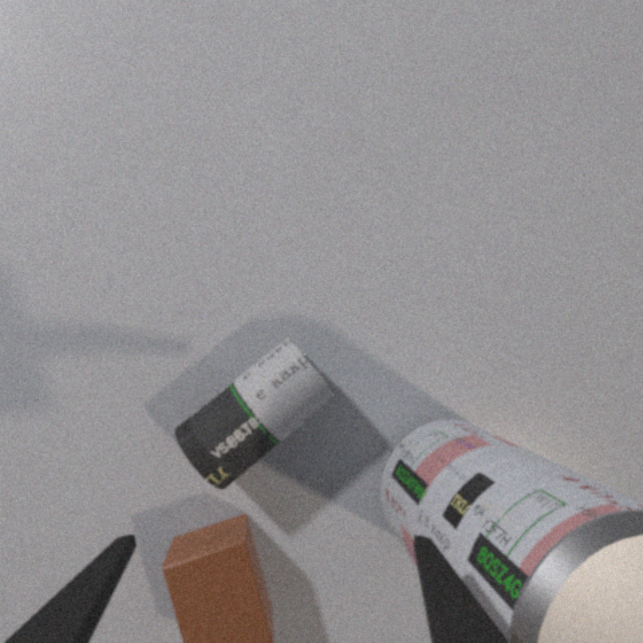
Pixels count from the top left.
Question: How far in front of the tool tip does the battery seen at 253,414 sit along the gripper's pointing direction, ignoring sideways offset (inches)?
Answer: 2.7 inches

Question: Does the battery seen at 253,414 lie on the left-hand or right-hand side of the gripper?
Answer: left

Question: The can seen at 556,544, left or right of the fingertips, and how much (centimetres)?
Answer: right by 6.9 centimetres

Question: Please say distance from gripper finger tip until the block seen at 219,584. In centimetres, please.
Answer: 8.8 centimetres

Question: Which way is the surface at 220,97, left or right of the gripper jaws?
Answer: left

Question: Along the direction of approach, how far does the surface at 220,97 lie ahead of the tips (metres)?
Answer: 0.146 metres

